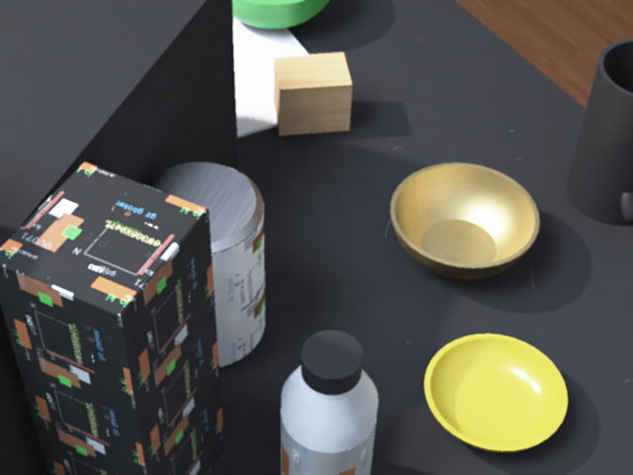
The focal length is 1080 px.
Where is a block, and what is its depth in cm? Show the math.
Location: (312, 93)
Edge pixels: (310, 54), (315, 131)
Apparent size = sqrt((315 - 310)^2 + (131 - 54)^2) = 77 px
Actual size ≈ 5.7 cm
Distance = focal length * actual size / apparent size = 1080 * 5.7 / 77 = 79.9 cm
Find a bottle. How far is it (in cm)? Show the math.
Location: (328, 410)
Edge pixels: (281, 402), (377, 402)
Apparent size = 377 - 281 = 96 px
Actual size ≈ 4.8 cm
Distance = focal length * actual size / apparent size = 1080 * 4.8 / 96 = 54.0 cm
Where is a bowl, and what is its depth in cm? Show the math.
Location: (496, 393)
Edge pixels: (425, 393), (566, 393)
Apparent size = 566 - 425 = 141 px
Actual size ≈ 8.2 cm
Distance = focal length * actual size / apparent size = 1080 * 8.2 / 141 = 62.8 cm
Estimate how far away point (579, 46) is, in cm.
228.0
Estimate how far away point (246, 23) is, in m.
0.885
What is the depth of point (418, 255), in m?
0.687
